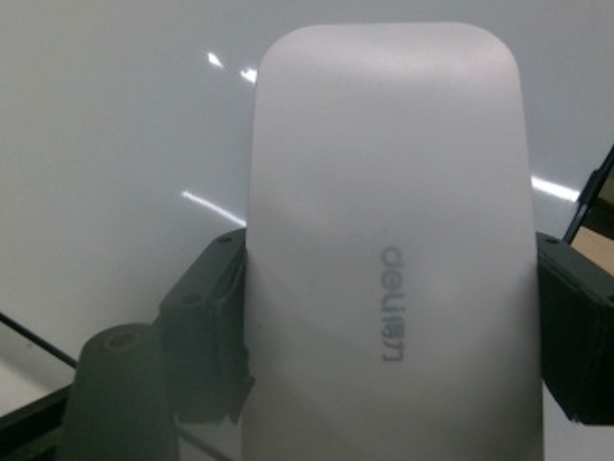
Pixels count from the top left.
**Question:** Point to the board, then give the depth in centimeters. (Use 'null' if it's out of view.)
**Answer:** x=81, y=135, 17 cm

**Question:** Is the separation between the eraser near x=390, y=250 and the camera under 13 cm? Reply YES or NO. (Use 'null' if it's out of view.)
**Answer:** YES

